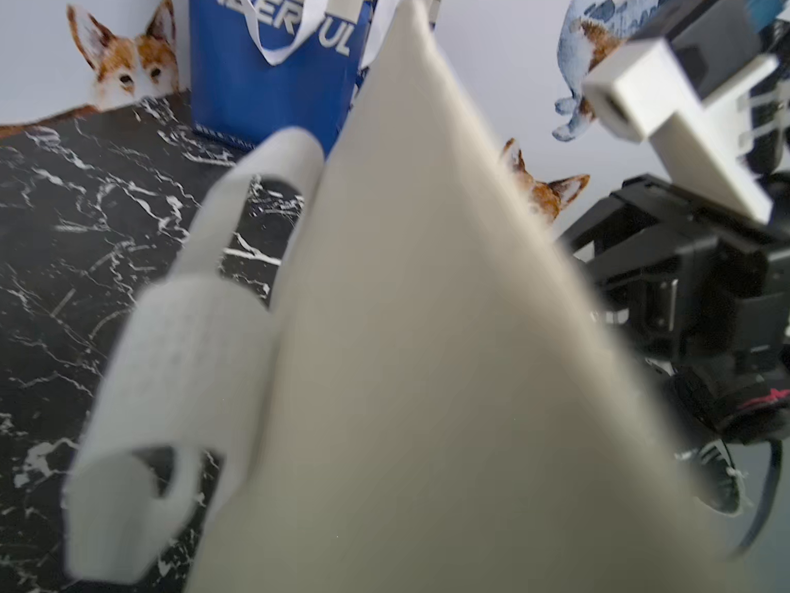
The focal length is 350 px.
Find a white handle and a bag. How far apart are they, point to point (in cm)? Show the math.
White handle: pixel (318, 13), depth: about 37.1 cm
Bag: pixel (277, 39), depth: about 38.5 cm
Difference in the image plane: about 5.1 cm
Depth difference = 38.5 - 37.1 = 1.4 cm
Straight-line distance = sqrt(difference in the image plane^2 + depth difference^2) = sqrt(5.1^2 + 1.4^2) = 5.3 cm
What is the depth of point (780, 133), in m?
0.144
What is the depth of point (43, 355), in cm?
24.8
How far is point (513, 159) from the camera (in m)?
0.597
